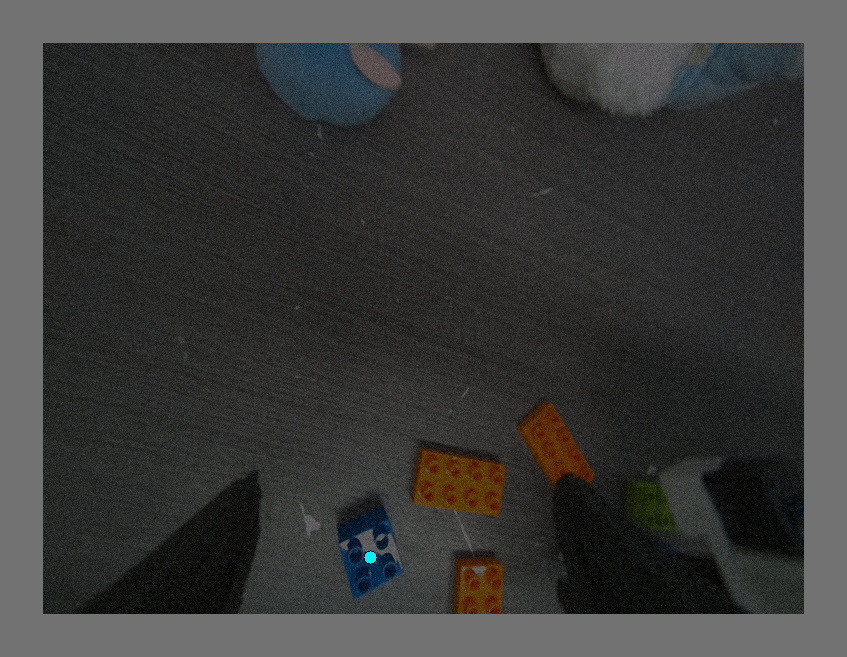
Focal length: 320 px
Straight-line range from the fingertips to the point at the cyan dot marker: 12cm.
